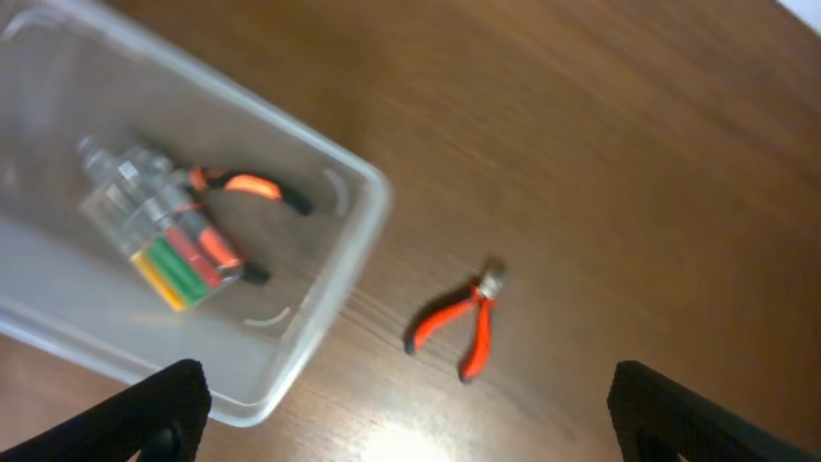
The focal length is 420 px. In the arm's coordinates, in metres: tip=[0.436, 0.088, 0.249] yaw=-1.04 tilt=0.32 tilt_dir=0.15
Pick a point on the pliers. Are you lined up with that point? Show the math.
Pliers: pixel (480, 299)
Where the gripper would land: (371, 230)
Gap right in the image: about 0.095 m
Gap up in the image: about -0.062 m
Image right, in the arm's axes = (cos(yaw), sin(yaw)) = (cos(-1.04), sin(-1.04)) = (0.506, -0.862)
Image up, in the arm's axes = (-sin(yaw), cos(yaw)) = (0.862, 0.506)
Move = gap right * image right + gap up * image up = 0.095 * (0.506, -0.862) + (-0.062) * (0.862, 0.506) = (-0.005, -0.113) m
New position = tip + move = (0.436, 0.088) + (-0.005, -0.113) = (0.431, -0.025) m
Distance to move = sqrt((-0.005)^2 + (-0.113)^2) = 0.113 m
Lined up (within 0.02 m)? 0.113 >= 0.02, so no
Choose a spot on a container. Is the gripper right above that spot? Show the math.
Container: pixel (98, 82)
Where the gripper would land: (371, 230)
Gap right in the image: about -0.207 m
Gap up in the image: about 0.115 m
Image right, in the arm's axes = (cos(yaw), sin(yaw)) = (cos(-1.04), sin(-1.04)) = (0.506, -0.862)
Image up, in the arm's axes = (-sin(yaw), cos(yaw)) = (0.862, 0.506)
Move = gap right * image right + gap up * image up = -0.207 * (0.506, -0.862) + 0.115 * (0.862, 0.506) = (-0.006, 0.237) m
New position = tip + move = (0.436, 0.088) + (-0.006, 0.237) = (0.430, 0.325) m
Distance to move = sqrt((-0.006)^2 + 0.237^2) = 0.237 m
Lined up (within 0.02 m)? 0.237 >= 0.02, so no
